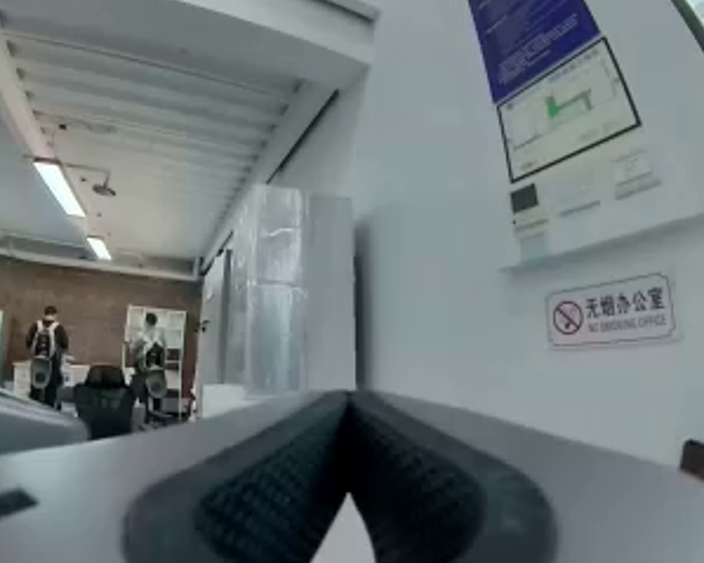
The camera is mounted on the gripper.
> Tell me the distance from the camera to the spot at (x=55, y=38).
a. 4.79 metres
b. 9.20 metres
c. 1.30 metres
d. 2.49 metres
c
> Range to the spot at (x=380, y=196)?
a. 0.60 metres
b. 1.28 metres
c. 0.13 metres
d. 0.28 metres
b
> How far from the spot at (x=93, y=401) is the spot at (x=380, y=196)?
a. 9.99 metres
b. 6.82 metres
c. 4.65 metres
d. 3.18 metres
d
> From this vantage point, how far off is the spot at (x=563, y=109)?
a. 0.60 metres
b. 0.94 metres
a
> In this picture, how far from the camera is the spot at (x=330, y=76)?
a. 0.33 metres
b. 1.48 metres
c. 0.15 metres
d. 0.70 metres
b
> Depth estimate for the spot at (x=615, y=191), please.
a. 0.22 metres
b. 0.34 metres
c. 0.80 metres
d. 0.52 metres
d
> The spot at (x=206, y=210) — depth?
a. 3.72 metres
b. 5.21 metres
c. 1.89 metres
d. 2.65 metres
a
